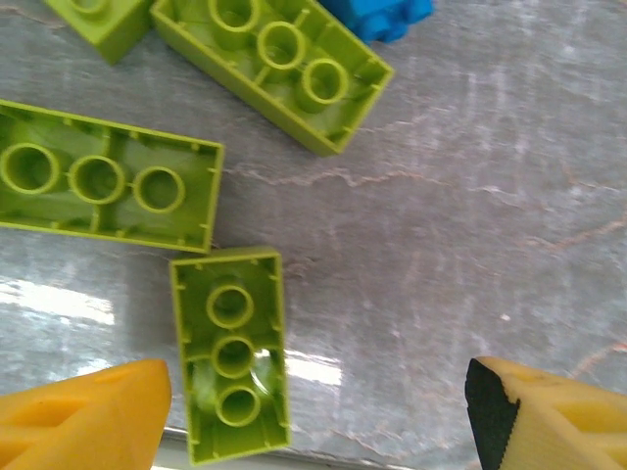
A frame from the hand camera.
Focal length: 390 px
Still short of the blue brick located at <377, 15> after the jaws advance 4 inches straight ahead?
Answer: nope
Give the vertical distance between the gripper's pointing direction and the blue brick located at <377, 15> in the hand-mounted camera view.
Answer: 3.2 inches up
For alignment with the blue brick located at <377, 15>, what lateral step should the arm take?
Answer: 0.7 inches to the right
